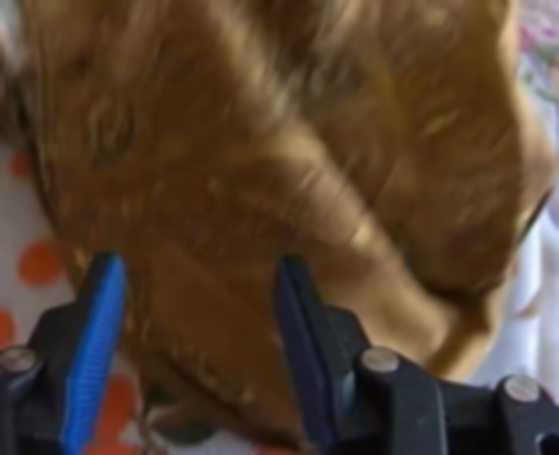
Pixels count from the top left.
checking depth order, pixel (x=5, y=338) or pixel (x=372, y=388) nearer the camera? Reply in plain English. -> Looks like pixel (x=372, y=388).
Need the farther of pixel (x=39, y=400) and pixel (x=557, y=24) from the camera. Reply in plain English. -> Pixel (x=557, y=24) lies farther out.
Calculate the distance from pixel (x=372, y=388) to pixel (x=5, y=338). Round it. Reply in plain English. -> Best guess: 0.16 m.
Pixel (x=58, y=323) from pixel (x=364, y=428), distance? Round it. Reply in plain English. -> I get 0.06 m.
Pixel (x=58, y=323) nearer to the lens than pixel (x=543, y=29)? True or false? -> True
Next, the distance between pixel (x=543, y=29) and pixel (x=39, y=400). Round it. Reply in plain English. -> It's about 0.97 m.
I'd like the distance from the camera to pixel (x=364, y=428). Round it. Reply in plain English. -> It's 0.08 m away.
